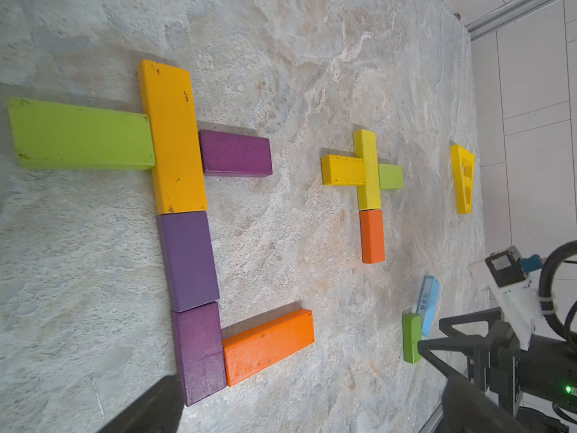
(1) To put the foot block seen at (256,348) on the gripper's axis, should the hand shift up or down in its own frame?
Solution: down
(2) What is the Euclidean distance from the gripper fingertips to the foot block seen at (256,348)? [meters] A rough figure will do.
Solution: 0.13
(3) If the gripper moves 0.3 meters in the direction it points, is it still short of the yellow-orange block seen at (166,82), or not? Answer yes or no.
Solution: no
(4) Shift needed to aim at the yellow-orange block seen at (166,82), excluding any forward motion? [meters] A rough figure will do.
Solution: 0.09 to the left / 0.09 up
